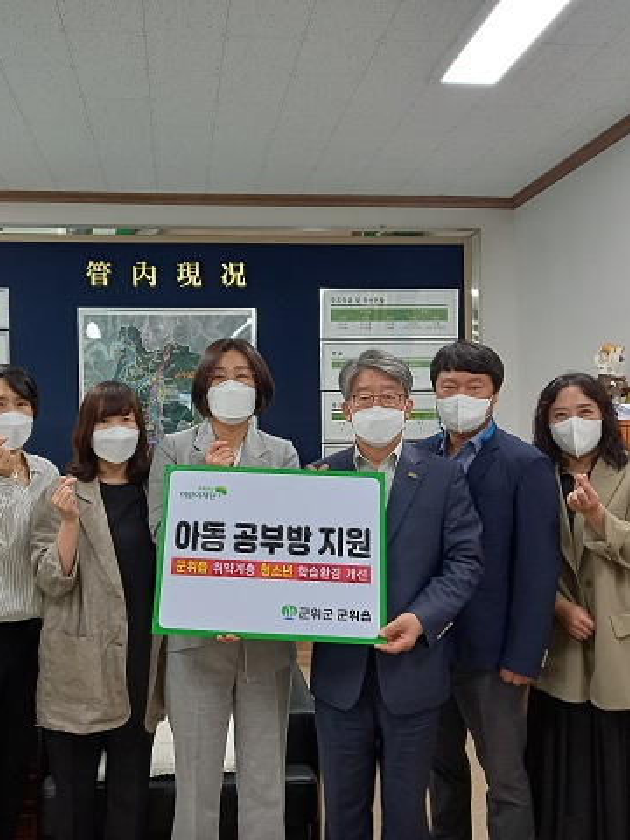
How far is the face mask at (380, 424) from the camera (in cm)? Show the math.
Edges: (351, 425), (404, 425)
Physical span ≈ 14.0 cm
Span in the image = 404 - 351 = 53 px
Focal length ≈ 810 px
Distance from the camera = focal length * physical span / span in the image = 810 * 14.0 / 53 = 214.0 cm
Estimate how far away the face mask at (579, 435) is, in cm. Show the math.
Edges: (551, 434), (602, 434)
Physical span ≈ 14.6 cm
Span in the image = 602 - 551 = 51 px
Distance from the camera = focal length * physical span / span in the image = 810 * 14.6 / 51 = 231.9 cm
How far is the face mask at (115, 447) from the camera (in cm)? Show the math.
Edges: (91, 445), (137, 445)
Physical span ≈ 13.1 cm
Span in the image = 137 - 91 = 46 px
Distance from the camera = focal length * physical span / span in the image = 810 * 13.1 / 46 = 230.7 cm
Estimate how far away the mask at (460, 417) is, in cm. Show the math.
Edges: (436, 406), (490, 406)
Physical span ≈ 14.9 cm
Span in the image = 490 - 436 = 54 px
Distance from the camera = focal length * physical span / span in the image = 810 * 14.9 / 54 = 223.5 cm
